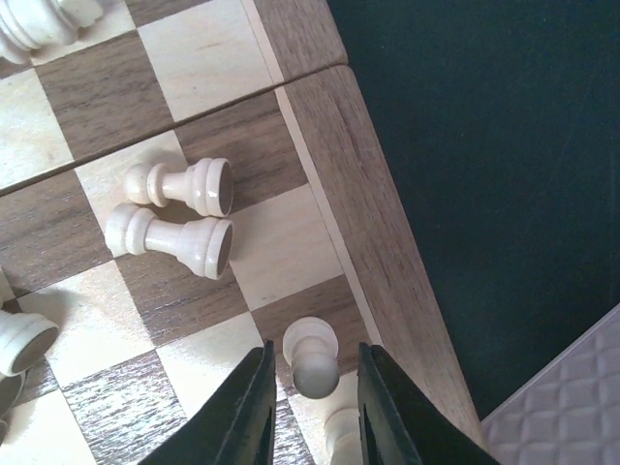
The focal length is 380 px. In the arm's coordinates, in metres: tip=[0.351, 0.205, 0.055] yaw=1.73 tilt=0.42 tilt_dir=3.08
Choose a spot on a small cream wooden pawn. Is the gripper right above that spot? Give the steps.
Small cream wooden pawn: at (322, 380)
Going straight down, the gripper lands at: (317, 365)
Offset right in the image: about 0.000 m
Offset up in the image: about 0.002 m
Image right, in the arm's axes = (cos(yaw), sin(yaw)) = (cos(1.73), sin(1.73)) = (-0.159, 0.987)
Image up, in the arm's axes = (-sin(yaw), cos(yaw)) = (-0.987, -0.159)
Move = offset right * image right + offset up * image up = 0.000 * (-0.159, 0.987) + 0.002 * (-0.987, -0.159) = (-0.002, 0.000) m
Target = tip + move = (0.351, 0.205) + (-0.002, 0.000) = (0.349, 0.205) m
Distance to move = sqrt((-0.002)^2 + 0.000^2) = 0.002 m
Lined up (within 0.02 m)? 0.002 < 0.02, so yes
